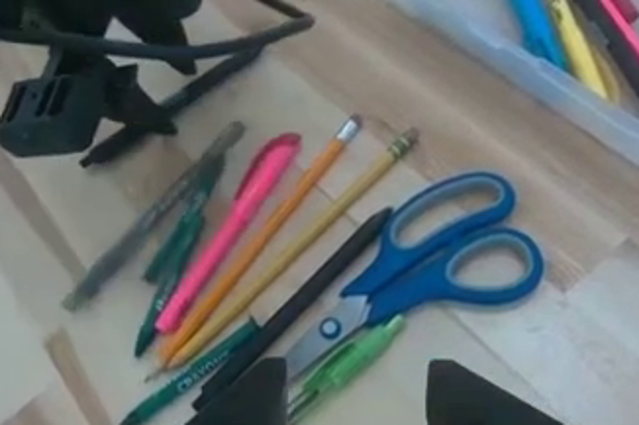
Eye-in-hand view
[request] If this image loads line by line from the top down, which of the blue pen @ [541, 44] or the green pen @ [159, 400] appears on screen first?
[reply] The blue pen.
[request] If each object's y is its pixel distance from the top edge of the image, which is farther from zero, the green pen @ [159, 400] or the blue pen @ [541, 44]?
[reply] The green pen.
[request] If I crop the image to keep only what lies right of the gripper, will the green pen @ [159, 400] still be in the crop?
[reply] No.
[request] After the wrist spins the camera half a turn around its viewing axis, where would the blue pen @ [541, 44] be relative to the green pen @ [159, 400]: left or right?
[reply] Left.
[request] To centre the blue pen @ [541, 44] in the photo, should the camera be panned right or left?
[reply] Right.
